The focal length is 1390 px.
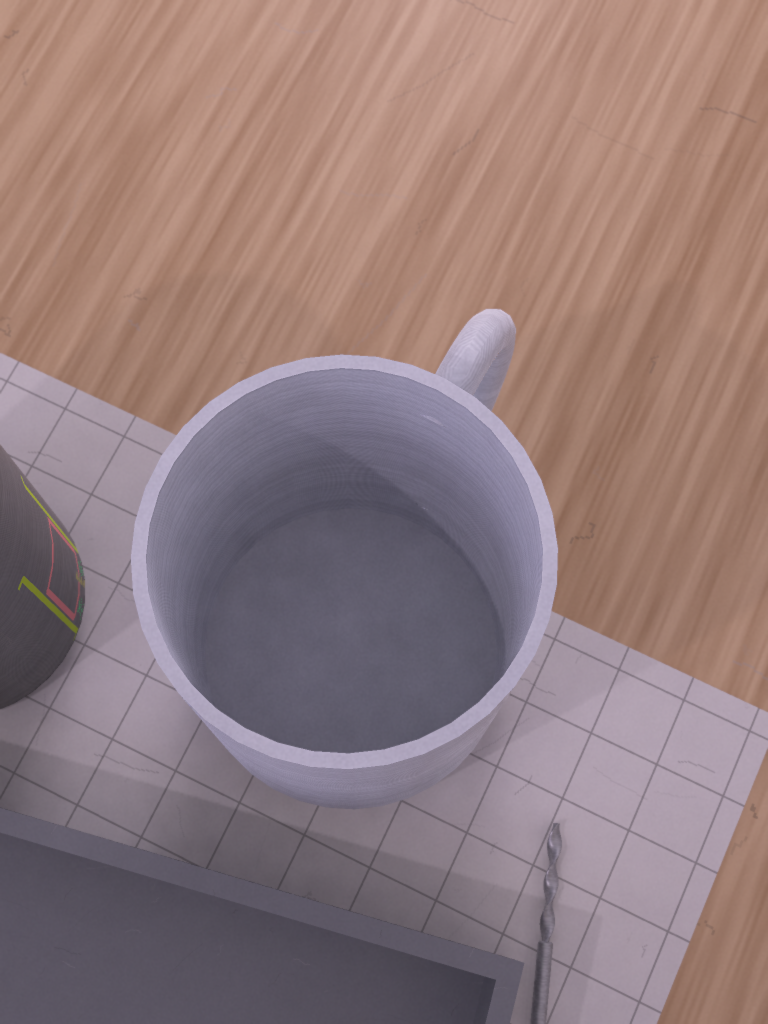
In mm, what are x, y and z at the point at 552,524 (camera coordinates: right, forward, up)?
(34, 281, -3)

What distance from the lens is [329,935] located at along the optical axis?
0.36 metres

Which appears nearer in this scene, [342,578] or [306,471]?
[306,471]

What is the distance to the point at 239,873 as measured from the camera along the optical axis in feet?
1.21

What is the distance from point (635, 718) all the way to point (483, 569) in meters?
0.06

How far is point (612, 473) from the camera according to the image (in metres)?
0.40

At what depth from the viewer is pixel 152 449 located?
15.72 inches

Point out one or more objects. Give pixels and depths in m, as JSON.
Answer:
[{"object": "mug", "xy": [349, 567], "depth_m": 0.386}]

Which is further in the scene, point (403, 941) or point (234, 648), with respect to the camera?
point (234, 648)

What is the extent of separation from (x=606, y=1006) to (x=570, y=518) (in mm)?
131

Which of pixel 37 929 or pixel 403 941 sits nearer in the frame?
pixel 403 941

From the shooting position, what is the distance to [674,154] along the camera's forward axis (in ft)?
1.40

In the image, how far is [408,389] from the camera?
29.6cm

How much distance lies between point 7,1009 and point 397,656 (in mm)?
134

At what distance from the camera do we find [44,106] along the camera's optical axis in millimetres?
430

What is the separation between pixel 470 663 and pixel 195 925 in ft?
0.33

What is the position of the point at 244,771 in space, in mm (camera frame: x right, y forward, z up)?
(-37, 375, -70)

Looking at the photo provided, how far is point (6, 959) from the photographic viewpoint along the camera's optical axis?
0.36 meters
